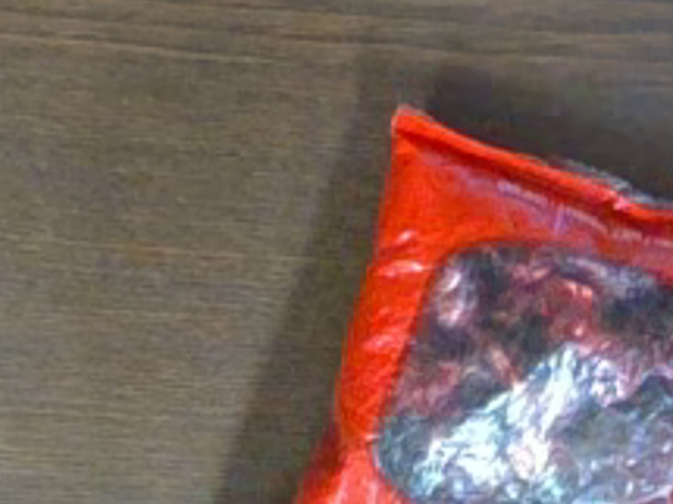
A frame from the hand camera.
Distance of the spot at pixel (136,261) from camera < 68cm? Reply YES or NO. YES
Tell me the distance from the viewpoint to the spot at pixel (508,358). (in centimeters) 25.8cm
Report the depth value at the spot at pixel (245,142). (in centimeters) 27.6cm
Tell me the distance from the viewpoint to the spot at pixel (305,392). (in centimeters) 29.1cm
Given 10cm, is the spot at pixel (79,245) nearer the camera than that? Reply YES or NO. NO
